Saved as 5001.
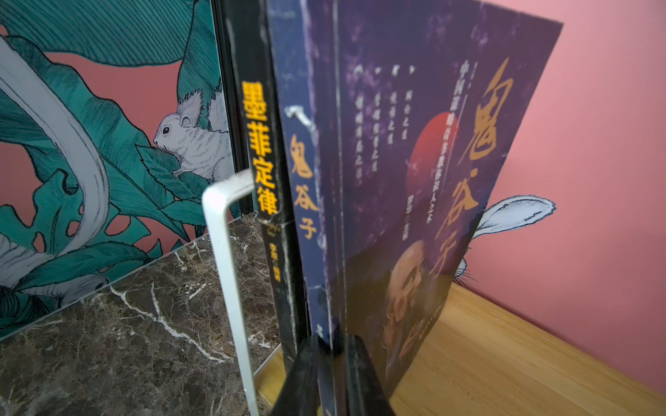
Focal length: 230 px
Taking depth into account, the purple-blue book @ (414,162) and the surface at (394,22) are 4 centimetres apart.
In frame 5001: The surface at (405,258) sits 12 centimetres from the camera.
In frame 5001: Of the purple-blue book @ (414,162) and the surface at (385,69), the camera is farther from the purple-blue book @ (414,162).
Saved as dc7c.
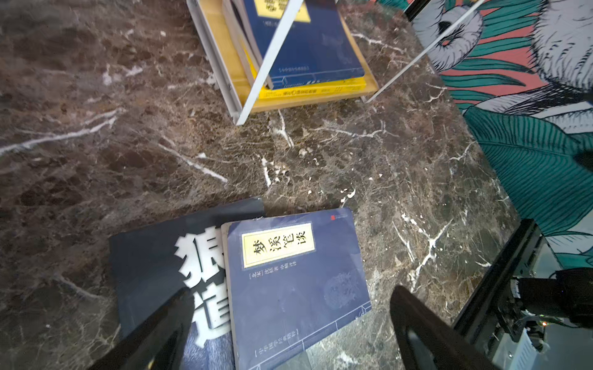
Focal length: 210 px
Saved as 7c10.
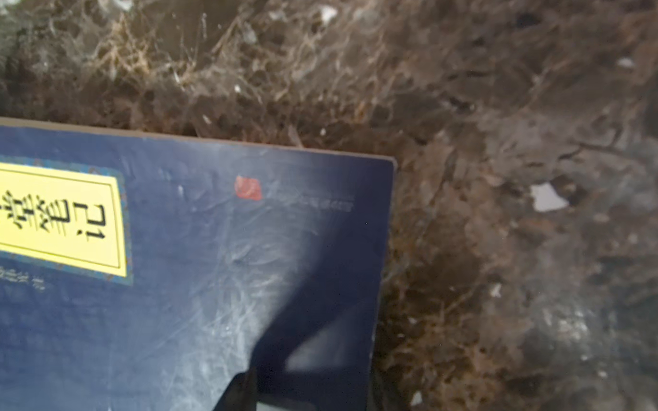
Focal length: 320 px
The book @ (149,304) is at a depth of 10 centimetres.
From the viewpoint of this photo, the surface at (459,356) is 9 centimetres away.
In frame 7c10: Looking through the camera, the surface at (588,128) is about 8 centimetres away.
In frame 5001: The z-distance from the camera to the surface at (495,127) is 14 centimetres.
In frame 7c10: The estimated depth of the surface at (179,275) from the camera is 9 centimetres.
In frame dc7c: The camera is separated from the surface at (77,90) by 22 centimetres.
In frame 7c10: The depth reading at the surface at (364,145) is 9 centimetres.
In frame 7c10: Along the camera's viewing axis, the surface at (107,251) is 9 centimetres out.
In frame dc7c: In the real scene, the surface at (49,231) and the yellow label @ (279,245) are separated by 20 centimetres, point to point.
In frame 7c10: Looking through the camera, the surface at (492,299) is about 9 centimetres away.
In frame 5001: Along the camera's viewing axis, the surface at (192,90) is 49 centimetres out.
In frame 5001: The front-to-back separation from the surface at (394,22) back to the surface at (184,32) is 38 centimetres.
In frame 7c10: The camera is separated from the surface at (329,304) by 9 centimetres.
